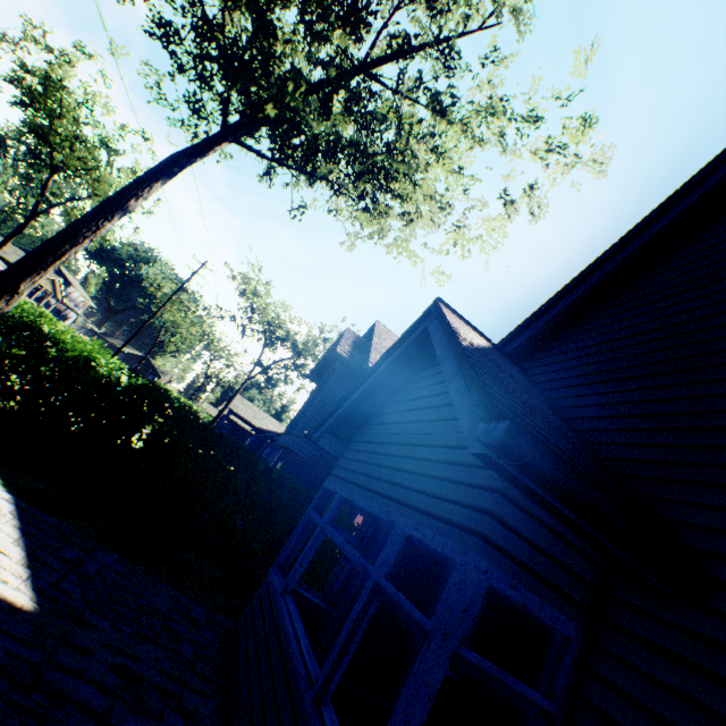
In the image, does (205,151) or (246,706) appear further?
(205,151)

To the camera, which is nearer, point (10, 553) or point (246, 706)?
point (246, 706)

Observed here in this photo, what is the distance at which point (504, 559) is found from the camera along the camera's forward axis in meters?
2.50

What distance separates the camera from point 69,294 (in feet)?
227

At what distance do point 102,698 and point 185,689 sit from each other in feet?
3.16

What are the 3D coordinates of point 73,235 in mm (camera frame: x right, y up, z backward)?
(-6419, 2826, -8039)

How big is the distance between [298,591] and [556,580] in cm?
422

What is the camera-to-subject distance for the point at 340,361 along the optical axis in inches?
525

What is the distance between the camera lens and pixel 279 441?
50.8 ft

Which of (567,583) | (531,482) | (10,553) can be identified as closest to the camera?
(531,482)

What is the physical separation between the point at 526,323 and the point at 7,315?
10071 millimetres

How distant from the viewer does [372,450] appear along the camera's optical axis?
5.27 m

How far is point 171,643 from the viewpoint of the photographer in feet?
14.3

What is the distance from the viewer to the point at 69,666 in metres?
3.19

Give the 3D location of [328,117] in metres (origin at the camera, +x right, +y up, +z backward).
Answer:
(-1.26, 8.93, -13.20)

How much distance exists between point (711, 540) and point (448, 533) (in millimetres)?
1681

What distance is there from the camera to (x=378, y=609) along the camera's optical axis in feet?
21.2

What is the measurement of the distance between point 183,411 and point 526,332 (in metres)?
7.39

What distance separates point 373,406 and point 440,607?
3956 millimetres

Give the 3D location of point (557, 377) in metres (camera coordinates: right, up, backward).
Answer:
(2.54, -0.19, -4.75)

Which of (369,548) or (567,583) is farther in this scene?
(369,548)

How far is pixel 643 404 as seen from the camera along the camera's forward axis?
3.43m

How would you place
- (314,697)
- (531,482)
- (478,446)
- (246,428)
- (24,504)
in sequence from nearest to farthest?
(531,482)
(478,446)
(314,697)
(24,504)
(246,428)
